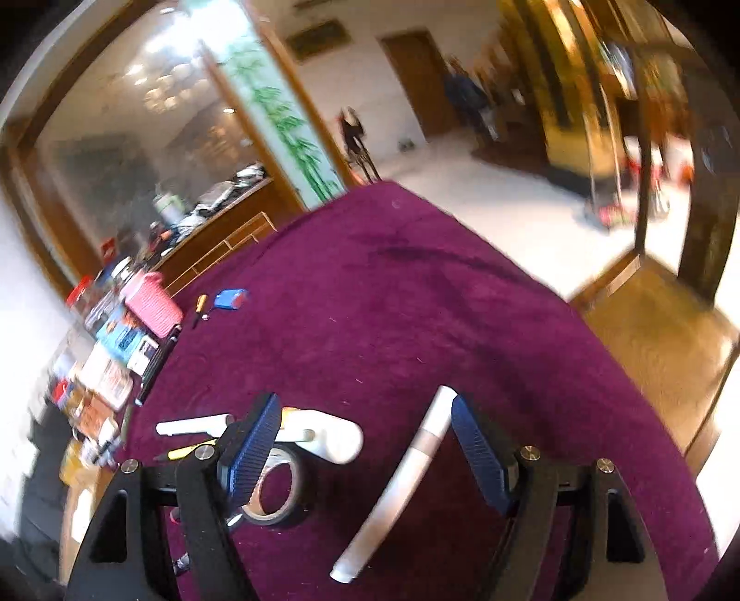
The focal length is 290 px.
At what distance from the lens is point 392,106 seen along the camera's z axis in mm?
3520

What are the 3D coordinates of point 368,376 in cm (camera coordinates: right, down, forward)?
(0.3, 4.3, 20.8)

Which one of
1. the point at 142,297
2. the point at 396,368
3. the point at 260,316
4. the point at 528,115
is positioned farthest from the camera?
the point at 528,115

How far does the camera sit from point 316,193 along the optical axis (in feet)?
4.064

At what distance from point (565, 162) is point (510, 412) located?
6.753ft

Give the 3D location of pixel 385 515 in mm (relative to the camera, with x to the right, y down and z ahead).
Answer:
(10, 101, 120)

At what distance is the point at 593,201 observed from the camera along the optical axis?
3.890 feet

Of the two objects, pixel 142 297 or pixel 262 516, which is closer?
pixel 262 516

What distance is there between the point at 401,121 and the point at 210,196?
3.882m

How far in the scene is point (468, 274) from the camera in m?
0.224

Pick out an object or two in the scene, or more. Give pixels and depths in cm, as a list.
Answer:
- white tube (403, 481): 13.1 cm
- tape roll (273, 486): 16.7 cm

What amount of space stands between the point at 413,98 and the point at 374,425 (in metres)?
4.952

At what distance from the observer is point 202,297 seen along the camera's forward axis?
516 mm

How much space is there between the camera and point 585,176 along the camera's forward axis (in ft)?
3.990

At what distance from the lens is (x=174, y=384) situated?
337 mm

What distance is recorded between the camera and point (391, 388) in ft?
0.626

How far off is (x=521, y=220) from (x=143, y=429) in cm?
192.7

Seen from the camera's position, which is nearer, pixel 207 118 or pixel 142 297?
pixel 142 297
